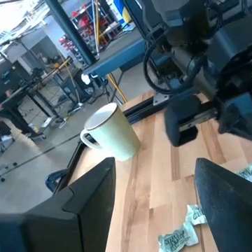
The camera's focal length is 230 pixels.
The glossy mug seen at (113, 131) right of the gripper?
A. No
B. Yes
A
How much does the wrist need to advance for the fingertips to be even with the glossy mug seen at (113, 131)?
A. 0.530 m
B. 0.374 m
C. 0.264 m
B
